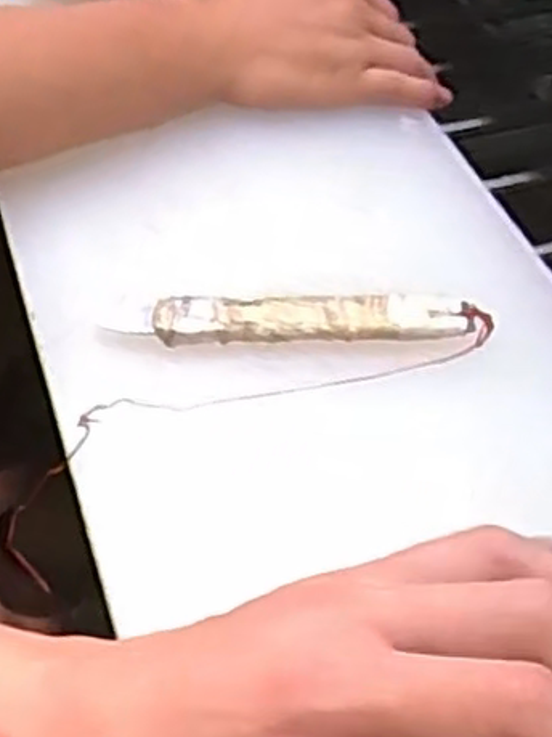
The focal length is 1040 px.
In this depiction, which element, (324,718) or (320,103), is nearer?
(324,718)

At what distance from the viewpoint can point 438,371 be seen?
46.3 cm

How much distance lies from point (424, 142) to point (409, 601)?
372mm

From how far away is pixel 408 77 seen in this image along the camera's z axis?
594 millimetres

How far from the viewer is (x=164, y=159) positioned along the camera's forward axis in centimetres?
55.2

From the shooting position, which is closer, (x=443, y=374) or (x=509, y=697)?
(x=509, y=697)

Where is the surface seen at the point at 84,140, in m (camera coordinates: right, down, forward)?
(-0.101, -0.119, 0.550)

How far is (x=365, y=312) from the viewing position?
0.471m

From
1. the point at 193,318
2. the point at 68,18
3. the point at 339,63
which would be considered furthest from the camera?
the point at 339,63

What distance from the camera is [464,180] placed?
568mm

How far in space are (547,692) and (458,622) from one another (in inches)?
1.12

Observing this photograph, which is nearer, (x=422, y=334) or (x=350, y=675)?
(x=350, y=675)

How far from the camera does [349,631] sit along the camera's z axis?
26.2cm

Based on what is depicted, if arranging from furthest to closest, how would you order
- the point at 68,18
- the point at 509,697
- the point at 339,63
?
the point at 339,63
the point at 68,18
the point at 509,697

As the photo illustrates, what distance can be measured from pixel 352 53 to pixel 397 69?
31 mm

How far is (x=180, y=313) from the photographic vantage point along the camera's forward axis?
0.461 meters

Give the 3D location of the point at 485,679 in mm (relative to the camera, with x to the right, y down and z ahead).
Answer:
(49, 73, 242)

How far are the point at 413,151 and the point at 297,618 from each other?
1.201 feet

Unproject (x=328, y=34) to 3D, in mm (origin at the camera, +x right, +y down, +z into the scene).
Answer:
(28, -180, 578)

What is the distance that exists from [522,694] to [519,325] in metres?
0.263

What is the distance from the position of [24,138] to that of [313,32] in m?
0.167

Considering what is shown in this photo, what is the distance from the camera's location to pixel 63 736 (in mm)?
270

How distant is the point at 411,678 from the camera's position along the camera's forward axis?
24.4 centimetres
